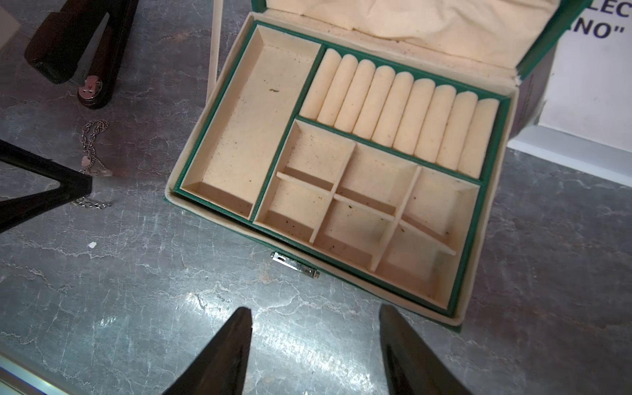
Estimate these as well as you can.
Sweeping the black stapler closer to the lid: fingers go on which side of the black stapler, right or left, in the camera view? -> Left
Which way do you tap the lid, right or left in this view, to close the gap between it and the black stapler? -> Left
